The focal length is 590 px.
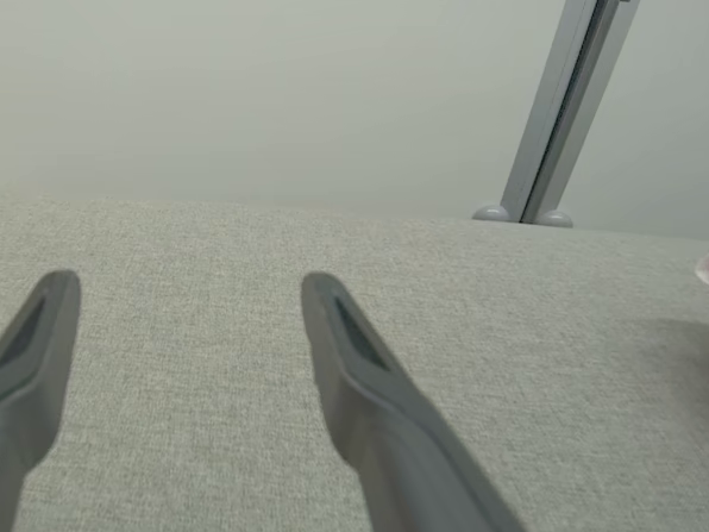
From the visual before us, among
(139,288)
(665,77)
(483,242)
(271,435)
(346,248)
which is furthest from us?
(665,77)

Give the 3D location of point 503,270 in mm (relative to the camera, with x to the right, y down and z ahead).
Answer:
(80, 3, 352)

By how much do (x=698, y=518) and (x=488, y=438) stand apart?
68 mm

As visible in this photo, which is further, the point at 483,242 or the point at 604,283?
the point at 483,242

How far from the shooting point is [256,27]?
59.0cm

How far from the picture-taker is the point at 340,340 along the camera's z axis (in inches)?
3.54

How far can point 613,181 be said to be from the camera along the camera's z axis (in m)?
0.724

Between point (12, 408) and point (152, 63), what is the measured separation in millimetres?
604

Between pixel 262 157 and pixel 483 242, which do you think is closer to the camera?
pixel 483 242

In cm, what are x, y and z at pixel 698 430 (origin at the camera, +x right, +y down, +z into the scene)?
(13.0, 6.3, 26.0)

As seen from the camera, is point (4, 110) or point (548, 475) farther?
point (4, 110)

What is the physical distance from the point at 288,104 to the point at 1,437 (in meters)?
0.605

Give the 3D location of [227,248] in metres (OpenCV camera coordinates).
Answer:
(-0.072, -0.010, 0.329)

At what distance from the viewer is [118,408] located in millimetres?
212

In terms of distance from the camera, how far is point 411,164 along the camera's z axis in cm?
69.0

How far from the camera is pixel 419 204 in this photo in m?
0.718

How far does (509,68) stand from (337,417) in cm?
62.0

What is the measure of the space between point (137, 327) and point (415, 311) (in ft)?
0.441

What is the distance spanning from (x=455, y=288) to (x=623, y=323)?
7.9 centimetres

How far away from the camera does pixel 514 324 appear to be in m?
0.304

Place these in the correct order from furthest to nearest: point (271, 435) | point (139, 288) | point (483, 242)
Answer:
point (483, 242), point (139, 288), point (271, 435)

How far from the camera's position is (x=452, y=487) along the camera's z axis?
0.071 m

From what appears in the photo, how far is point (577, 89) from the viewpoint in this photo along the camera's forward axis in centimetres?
67.4
